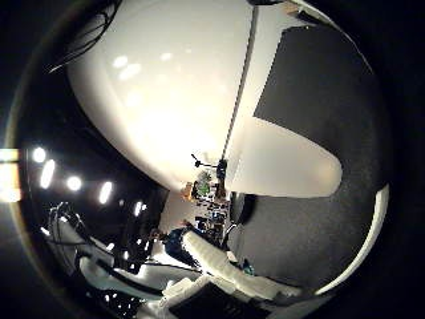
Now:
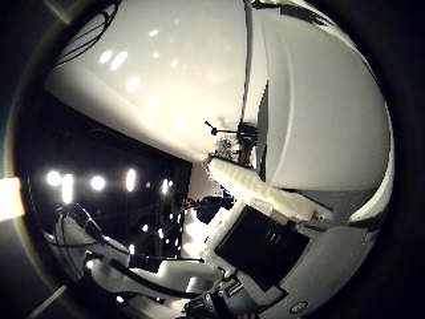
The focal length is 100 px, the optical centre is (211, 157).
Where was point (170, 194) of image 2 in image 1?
[141, 218]
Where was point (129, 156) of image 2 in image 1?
[110, 167]
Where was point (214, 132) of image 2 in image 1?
[197, 164]
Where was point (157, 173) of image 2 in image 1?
[133, 192]
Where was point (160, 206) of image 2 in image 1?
[129, 228]
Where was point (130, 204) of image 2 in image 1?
[100, 216]
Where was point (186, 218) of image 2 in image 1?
[154, 247]
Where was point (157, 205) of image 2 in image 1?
[126, 226]
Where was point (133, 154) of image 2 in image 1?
[114, 167]
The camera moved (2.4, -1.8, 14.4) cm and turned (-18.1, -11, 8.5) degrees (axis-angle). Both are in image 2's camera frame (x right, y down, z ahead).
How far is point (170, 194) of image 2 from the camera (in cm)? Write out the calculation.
Match in image 1: (141, 218)
Lens distortion: too large to triangulate
Depth by eye ≈ 523.3 cm
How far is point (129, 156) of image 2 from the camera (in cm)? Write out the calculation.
Match in image 1: (110, 167)
Lens distortion: too large to triangulate
Depth by eye ≈ 303.0 cm
